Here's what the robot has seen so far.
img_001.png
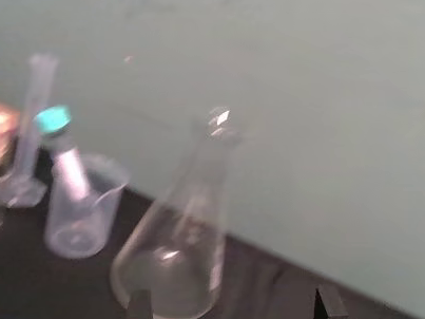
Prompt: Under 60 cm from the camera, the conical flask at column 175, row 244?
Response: yep

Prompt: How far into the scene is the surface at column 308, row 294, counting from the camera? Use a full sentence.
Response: From where the picture was taken, the surface at column 308, row 294 is about 38.8 cm away.

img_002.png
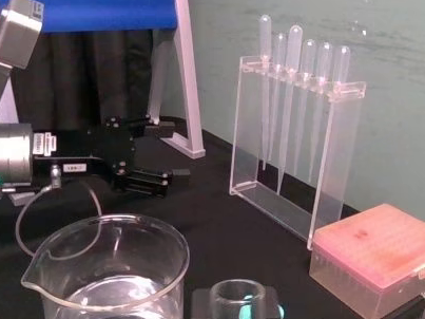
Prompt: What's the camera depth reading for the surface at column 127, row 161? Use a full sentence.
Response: The camera is separated from the surface at column 127, row 161 by 40.2 cm.

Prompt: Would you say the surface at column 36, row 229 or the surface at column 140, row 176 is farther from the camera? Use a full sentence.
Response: From the camera's viewpoint, the farther of the surface at column 36, row 229 and the surface at column 140, row 176 is the surface at column 36, row 229.

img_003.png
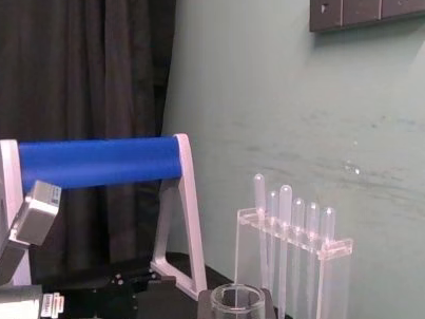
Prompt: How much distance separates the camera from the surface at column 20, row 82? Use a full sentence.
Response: In camera coordinates, the surface at column 20, row 82 has a depth of 114.3 cm.

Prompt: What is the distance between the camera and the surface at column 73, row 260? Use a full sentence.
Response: The photo places the surface at column 73, row 260 at a depth of 111.1 cm.

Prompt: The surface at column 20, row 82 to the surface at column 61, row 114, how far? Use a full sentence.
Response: The actual distance between the surface at column 20, row 82 and the surface at column 61, row 114 is close to 14.9 cm.

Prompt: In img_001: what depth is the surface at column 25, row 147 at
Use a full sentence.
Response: The distance between the camera and the surface at column 25, row 147 comes out to 35.4 cm.

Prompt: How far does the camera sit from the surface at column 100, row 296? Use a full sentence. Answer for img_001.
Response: The surface at column 100, row 296 sits 30.7 cm from the camera.

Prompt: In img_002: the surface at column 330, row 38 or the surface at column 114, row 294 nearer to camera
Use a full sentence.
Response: Of the surface at column 330, row 38 and the surface at column 114, row 294, the camera is closer to the surface at column 114, row 294.

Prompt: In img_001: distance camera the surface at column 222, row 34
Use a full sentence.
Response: The z-distance from the camera to the surface at column 222, row 34 is 62.7 cm.

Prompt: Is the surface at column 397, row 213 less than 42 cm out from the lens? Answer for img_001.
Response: nope

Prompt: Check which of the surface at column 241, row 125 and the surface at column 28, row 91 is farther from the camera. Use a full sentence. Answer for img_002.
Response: Of the pair the surface at column 241, row 125 and the surface at column 28, row 91, the one farther out is the surface at column 28, row 91.

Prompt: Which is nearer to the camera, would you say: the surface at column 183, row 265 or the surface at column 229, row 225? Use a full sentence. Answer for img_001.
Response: Of the surface at column 183, row 265 and the surface at column 229, row 225, the shallower in depth is the surface at column 183, row 265.

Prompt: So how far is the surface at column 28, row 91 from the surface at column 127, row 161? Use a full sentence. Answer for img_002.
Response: The Euclidean distance from the surface at column 28, row 91 to the surface at column 127, row 161 measures 78.8 cm.

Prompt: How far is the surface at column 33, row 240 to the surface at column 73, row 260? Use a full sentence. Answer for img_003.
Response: The distance of the surface at column 33, row 240 from the surface at column 73, row 260 is about 81.3 cm.

